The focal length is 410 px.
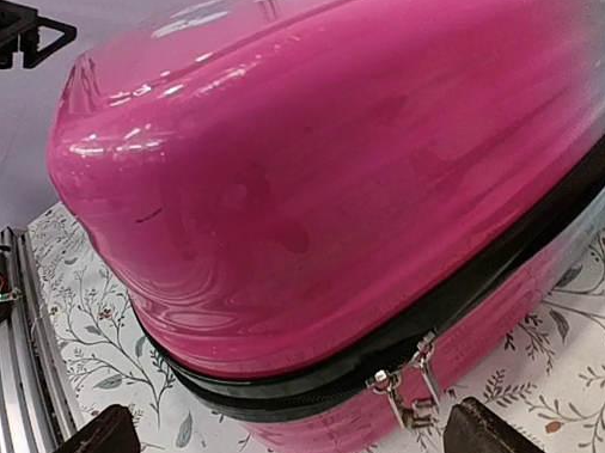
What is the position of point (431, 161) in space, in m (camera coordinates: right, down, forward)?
(0.039, -0.019, 0.118)

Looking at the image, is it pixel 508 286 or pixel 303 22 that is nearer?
pixel 303 22

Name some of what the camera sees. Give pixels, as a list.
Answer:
- black zipper band (499, 279)

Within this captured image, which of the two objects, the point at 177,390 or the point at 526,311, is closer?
the point at 526,311

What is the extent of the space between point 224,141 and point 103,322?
1.200ft

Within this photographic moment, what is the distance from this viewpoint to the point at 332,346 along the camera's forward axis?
0.426ft

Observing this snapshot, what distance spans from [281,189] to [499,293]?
15.3cm

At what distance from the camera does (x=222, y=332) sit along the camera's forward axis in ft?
0.389

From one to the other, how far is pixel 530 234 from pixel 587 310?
0.149 meters

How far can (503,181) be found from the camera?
0.458 feet

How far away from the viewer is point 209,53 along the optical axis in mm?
98

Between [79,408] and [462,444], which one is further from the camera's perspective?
[79,408]

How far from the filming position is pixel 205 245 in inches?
3.93

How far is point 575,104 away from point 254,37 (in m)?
0.148

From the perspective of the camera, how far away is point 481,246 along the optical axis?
5.76 inches

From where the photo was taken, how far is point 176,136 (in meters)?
0.087

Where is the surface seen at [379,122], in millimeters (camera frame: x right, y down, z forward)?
(21, -27, 104)

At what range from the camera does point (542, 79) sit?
13.3 centimetres
